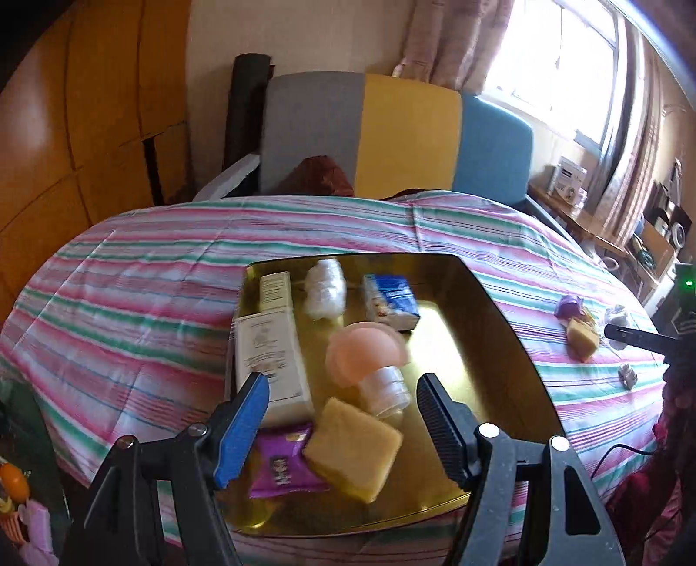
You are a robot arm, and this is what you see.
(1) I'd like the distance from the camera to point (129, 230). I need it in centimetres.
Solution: 44.7 cm.
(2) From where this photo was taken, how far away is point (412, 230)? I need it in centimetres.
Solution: 48.2 cm.
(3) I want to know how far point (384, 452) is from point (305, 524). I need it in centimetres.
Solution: 9.1 cm.
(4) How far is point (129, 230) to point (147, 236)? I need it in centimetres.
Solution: 8.7 cm.
